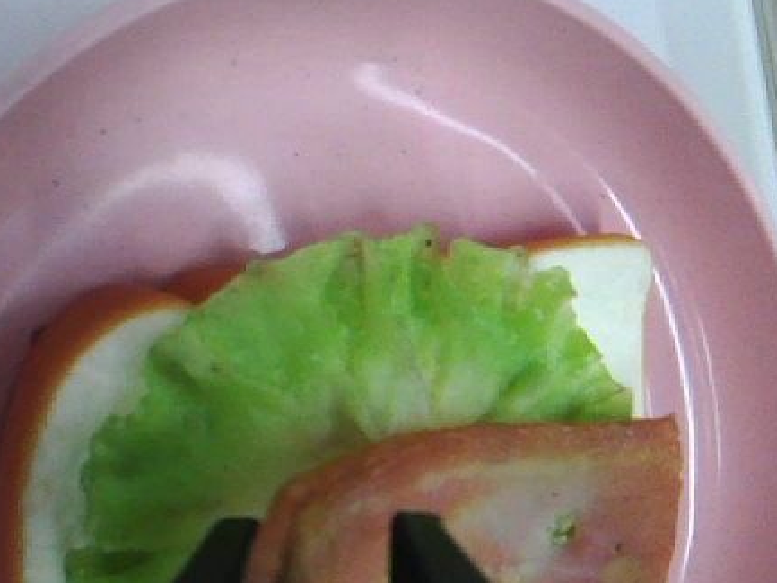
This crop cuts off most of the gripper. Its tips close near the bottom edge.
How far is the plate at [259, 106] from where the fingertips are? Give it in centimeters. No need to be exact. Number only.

8

